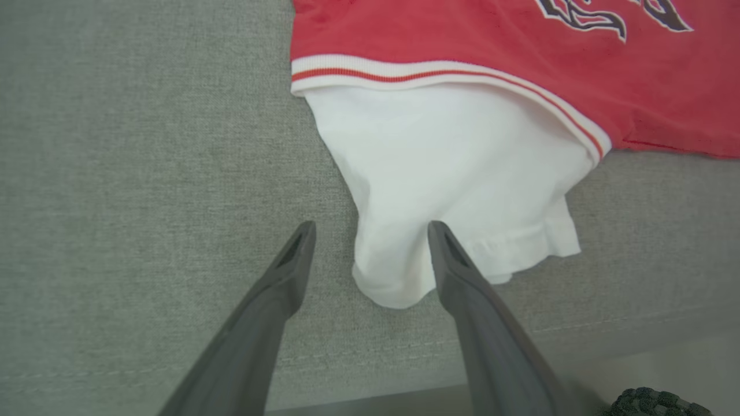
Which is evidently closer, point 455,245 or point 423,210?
point 455,245

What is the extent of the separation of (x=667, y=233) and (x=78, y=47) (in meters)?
0.30

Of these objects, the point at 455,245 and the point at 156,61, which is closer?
the point at 455,245

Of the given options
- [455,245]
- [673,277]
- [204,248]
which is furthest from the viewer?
[673,277]

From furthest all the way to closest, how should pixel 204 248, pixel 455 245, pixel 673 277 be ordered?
1. pixel 673 277
2. pixel 204 248
3. pixel 455 245

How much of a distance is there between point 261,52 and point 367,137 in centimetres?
6.3

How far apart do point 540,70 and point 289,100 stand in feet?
0.41

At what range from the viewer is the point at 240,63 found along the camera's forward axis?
12.3cm

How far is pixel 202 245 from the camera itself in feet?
0.36

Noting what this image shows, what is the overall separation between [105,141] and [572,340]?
0.22 metres

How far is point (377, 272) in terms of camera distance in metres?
0.11

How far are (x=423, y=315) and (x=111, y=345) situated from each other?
0.414 ft

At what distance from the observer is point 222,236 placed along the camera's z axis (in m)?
0.11

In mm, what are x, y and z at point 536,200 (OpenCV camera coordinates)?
(72, 0, 120)

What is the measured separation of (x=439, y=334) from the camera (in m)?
0.13

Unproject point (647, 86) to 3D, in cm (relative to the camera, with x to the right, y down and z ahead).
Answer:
(16.1, -6.6, 15.5)

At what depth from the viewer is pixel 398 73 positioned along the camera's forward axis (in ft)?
0.40

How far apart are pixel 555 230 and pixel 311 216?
0.11 meters

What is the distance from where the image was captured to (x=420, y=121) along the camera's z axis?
0.12 metres

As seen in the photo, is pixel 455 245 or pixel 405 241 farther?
pixel 405 241

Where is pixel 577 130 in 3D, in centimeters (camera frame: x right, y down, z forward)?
(9.0, -3.0, 12.0)

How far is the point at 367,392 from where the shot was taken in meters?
0.12

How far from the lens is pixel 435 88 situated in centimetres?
12.3
